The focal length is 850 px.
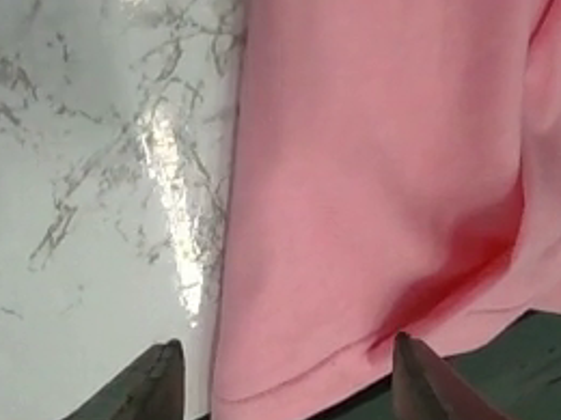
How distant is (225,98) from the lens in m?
0.188

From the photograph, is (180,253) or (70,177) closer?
(70,177)

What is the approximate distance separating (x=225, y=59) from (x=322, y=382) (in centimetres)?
12.2

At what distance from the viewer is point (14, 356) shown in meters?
0.205

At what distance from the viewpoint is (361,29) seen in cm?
19.1

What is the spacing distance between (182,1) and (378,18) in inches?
1.91

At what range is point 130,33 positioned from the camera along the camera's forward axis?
6.50 inches

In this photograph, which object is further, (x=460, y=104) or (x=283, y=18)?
(x=460, y=104)

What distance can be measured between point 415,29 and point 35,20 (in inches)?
3.50

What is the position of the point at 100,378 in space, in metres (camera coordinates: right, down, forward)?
(-0.049, 0.045, 0.227)

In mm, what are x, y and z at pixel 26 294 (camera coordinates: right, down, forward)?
(-58, 19, 195)

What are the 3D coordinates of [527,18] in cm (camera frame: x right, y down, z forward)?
(5.9, -4.5, 20.1)

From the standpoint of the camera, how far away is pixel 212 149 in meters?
0.195

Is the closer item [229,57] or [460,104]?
[229,57]

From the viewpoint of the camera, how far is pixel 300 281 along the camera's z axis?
22.7cm

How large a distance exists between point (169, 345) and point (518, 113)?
0.122m

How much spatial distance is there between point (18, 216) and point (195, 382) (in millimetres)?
92

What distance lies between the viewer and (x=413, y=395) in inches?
4.83

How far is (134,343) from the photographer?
0.225 meters

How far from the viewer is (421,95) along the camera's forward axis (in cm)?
21.1

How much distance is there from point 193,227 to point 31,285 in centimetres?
4.1
